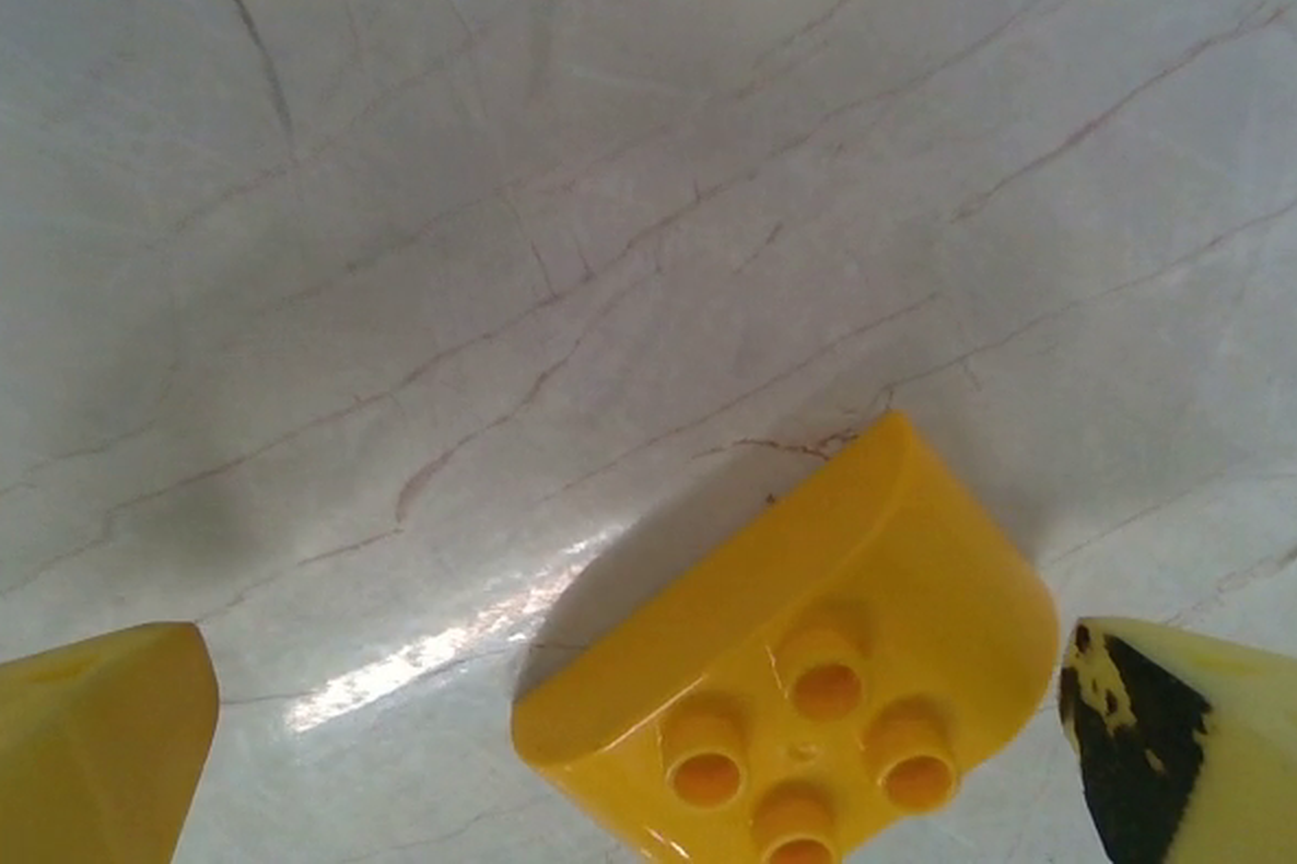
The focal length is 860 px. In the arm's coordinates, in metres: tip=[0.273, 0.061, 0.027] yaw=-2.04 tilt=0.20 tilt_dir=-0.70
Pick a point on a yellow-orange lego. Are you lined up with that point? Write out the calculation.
Yellow-orange lego: at (810, 690)
Where the gripper would land: (632, 634)
Error right in the image ≈ 0.019 m
Error up in the image ≈ -0.002 m
Image right, in the arm's axes = (cos(yaw), sin(yaw)) = (cos(-2.04), sin(-2.04)) = (-0.452, -0.892)
Image up, in the arm's axes = (-sin(yaw), cos(yaw)) = (0.892, -0.452)
Move = error right · image right + error up · image up = 0.019 · (-0.452, -0.892) + (-0.002) · (0.892, -0.452) = (-0.010, -0.016) m
Goal = tip + move = (0.273, 0.061) + (-0.010, -0.016) = (0.263, 0.045) m
Length of the move = √((-0.010)² + (-0.016)²) = 0.019 m
Lined up (within 0.02 m)? 0.019 < 0.02, so yes
